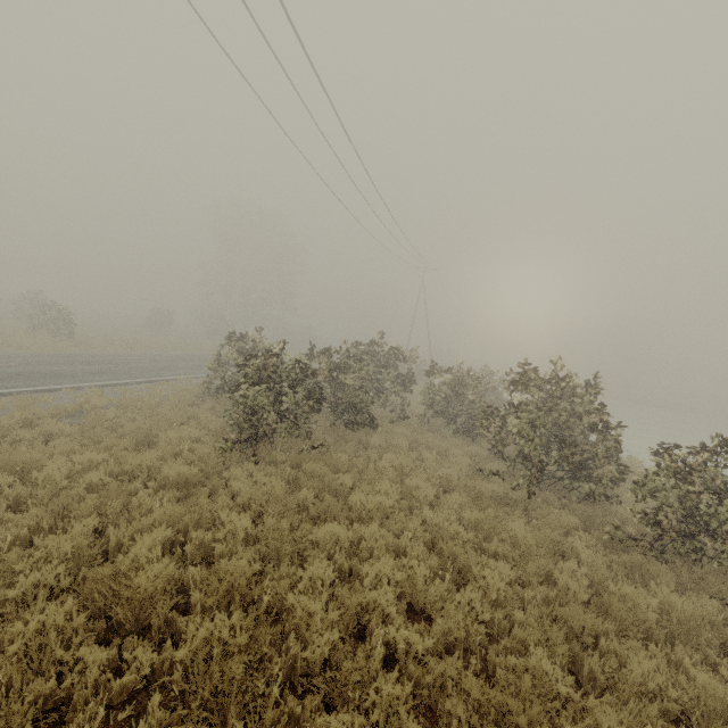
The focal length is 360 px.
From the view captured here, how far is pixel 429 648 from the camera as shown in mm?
4188

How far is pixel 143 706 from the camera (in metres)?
3.48

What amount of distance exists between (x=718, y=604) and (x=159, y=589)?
875 cm

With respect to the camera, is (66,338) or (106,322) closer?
(66,338)

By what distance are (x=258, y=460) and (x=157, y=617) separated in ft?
15.4

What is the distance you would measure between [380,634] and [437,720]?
3.09 feet

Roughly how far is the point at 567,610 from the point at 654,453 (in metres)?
4.81

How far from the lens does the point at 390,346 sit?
48.0 ft

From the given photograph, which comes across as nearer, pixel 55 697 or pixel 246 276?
pixel 55 697

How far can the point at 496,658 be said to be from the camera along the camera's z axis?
4.42m

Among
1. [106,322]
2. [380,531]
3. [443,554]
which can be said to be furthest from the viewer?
[106,322]

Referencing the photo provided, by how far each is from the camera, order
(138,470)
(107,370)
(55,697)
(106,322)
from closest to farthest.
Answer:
(55,697), (138,470), (107,370), (106,322)

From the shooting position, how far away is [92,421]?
9414 millimetres

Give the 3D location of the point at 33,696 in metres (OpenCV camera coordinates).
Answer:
(-2.94, 2.96, 3.23)

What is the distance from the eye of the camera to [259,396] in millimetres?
9008

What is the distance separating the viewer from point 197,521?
620 cm

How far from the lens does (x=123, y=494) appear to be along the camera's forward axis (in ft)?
20.4

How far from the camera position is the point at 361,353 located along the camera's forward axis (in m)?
14.8

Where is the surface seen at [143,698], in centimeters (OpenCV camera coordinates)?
(-215, 327, 355)

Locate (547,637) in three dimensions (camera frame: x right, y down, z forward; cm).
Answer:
(230, 342, 455)

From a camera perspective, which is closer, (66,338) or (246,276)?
(66,338)

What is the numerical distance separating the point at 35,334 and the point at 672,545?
30.4 meters

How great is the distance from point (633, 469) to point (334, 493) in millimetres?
12495
